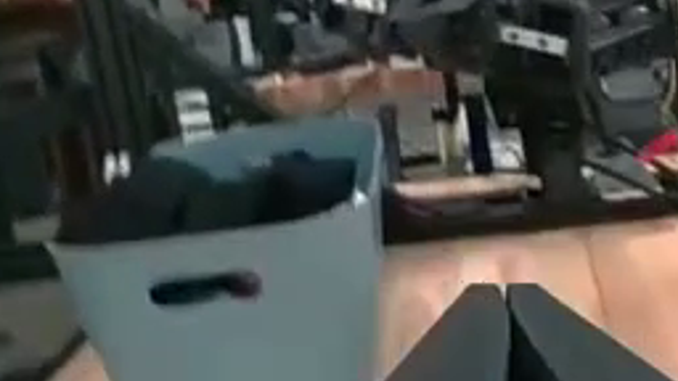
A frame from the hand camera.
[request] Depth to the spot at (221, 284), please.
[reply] Estimated at 469 millimetres.
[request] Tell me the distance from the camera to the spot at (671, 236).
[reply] Roughly 660 millimetres.
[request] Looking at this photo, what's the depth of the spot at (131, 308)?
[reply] I'd say 478 millimetres.
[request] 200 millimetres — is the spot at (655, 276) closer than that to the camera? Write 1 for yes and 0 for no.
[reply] 0
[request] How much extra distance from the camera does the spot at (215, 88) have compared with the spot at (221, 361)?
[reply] That's about 255 millimetres.
